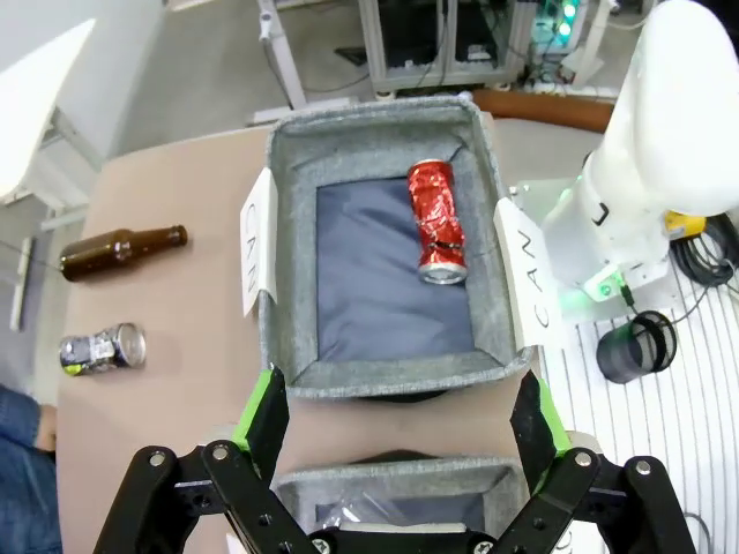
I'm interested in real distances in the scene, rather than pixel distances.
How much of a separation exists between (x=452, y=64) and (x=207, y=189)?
1.31 metres

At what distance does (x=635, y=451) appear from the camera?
1.547 ft

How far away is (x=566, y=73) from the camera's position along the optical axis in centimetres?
155.9

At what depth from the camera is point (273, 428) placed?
122 mm

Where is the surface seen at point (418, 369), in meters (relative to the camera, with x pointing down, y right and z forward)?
(0.082, 0.045, 0.389)

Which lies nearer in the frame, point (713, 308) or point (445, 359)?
point (445, 359)

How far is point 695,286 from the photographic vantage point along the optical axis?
54.3 centimetres

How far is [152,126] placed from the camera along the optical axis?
1.82 m

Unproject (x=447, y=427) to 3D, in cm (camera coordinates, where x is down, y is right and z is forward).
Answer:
(14.2, 7.6, 39.1)

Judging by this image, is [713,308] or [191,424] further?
[713,308]

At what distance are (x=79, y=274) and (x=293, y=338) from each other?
1.034 ft

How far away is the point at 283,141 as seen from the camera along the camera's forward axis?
16.74 inches

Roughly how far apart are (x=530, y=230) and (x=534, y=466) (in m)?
0.30

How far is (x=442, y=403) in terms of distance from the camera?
401mm

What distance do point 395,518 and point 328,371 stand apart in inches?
6.28

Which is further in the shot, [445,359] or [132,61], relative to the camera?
[132,61]

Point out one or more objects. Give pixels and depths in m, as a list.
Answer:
- basket (382, 367): 0.399 m
- red can (437, 218): 0.416 m

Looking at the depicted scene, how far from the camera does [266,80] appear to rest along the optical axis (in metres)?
1.83
